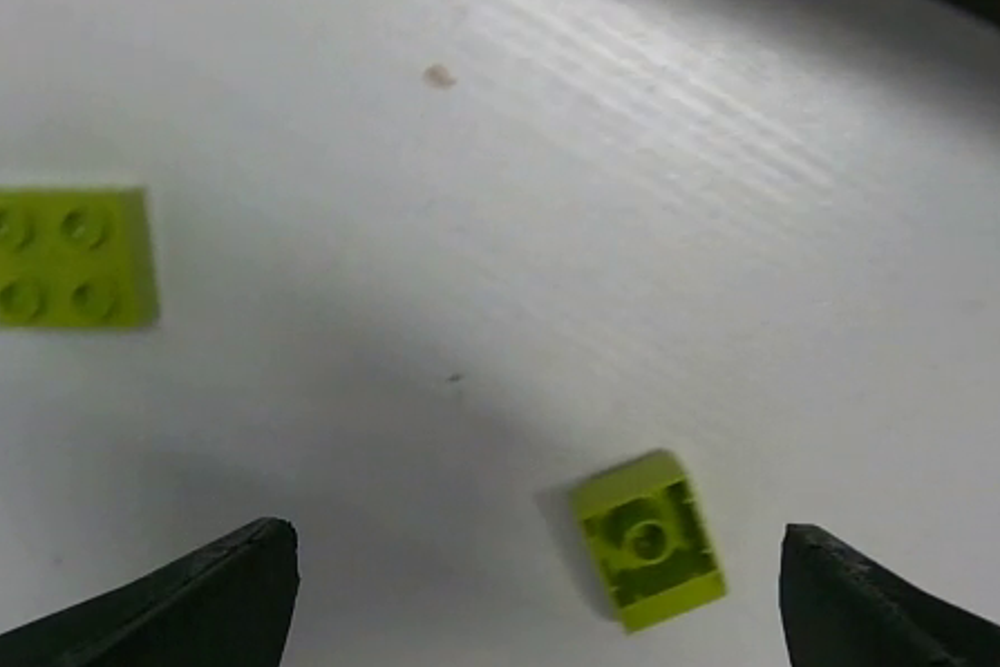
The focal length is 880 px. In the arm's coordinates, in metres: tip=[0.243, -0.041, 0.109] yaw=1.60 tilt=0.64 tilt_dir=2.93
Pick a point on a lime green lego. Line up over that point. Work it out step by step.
Lime green lego: pixel (68, 249)
Going straight down, the gripper lands at: (486, 412)
Offset right in the picture ≈ -0.096 m
Offset up in the picture ≈ 0.047 m
Picture right, in the arm's axes = (cos(yaw), sin(yaw)) = (cos(1.60), sin(1.60)) = (-0.029, 1.000)
Picture up, in the arm's axes = (-sin(yaw), cos(yaw)) = (-1.000, -0.029)
Move = offset right * picture right + offset up * picture up = -0.096 * (-0.029, 1.000) + 0.047 * (-1.000, -0.029) = (-0.044, -0.097) m
New position = tip + move = (0.243, -0.041) + (-0.044, -0.097) = (0.199, -0.138) m
Length of the move = sqrt((-0.044)^2 + (-0.097)^2) = 0.107 m
Already lined up (within 0.02 m)? 0.107 >= 0.02, so no
